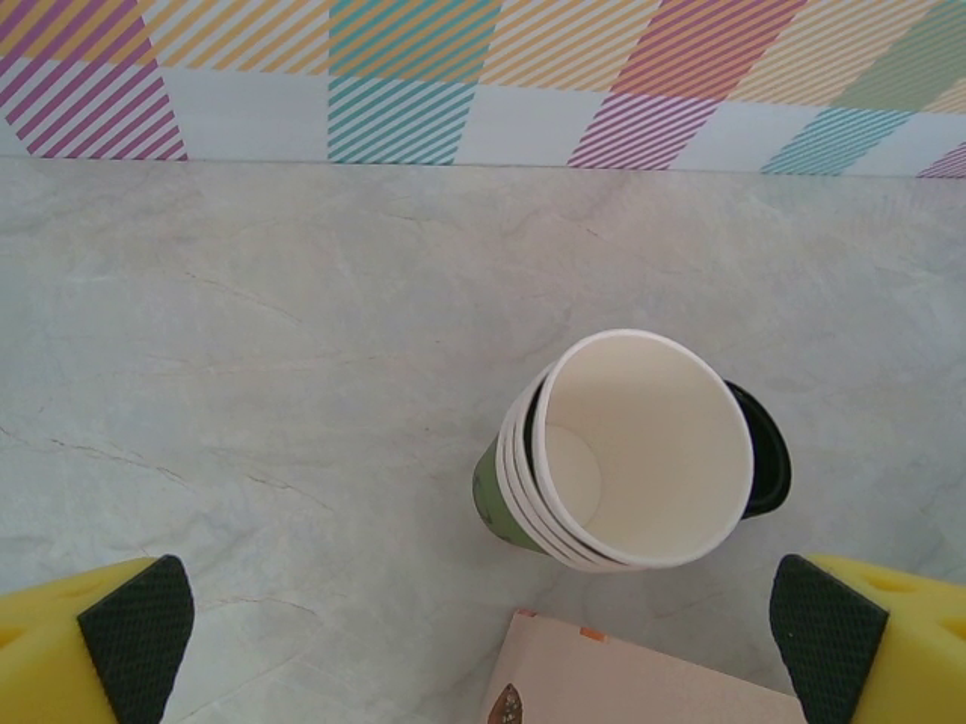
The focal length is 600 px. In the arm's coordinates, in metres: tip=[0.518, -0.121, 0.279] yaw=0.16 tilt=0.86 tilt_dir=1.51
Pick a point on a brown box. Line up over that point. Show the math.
Brown box: at (562, 671)
Where the gripper would land: (360, 596)
Offset right in the picture: about 0.079 m
Offset up in the picture: about -0.031 m
Picture right, in the arm's axes = (cos(yaw), sin(yaw)) = (cos(0.16), sin(0.16)) = (0.987, 0.159)
Picture up, in the arm's axes = (-sin(yaw), cos(yaw)) = (-0.159, 0.987)
Move = offset right * picture right + offset up * picture up = 0.079 * (0.987, 0.159) + (-0.031) * (-0.159, 0.987) = (0.083, -0.018) m
Target = tip + move = (0.518, -0.121) + (0.083, -0.018) = (0.601, -0.139) m
Distance to move = sqrt(0.083^2 + (-0.018)^2) = 0.085 m
Lined up before the move (within 0.02 m)? 0.085 >= 0.02, so no
